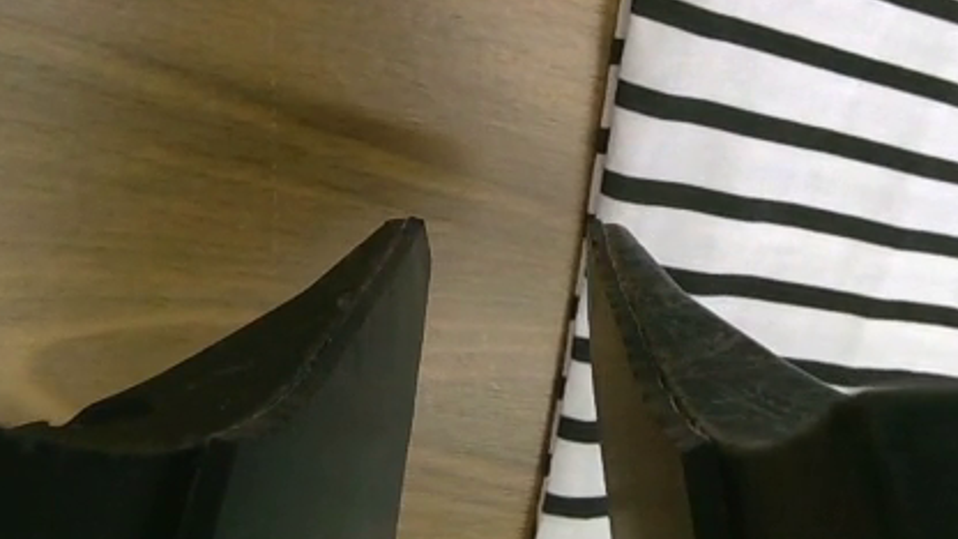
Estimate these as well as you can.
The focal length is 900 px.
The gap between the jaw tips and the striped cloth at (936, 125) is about 12.3 cm.
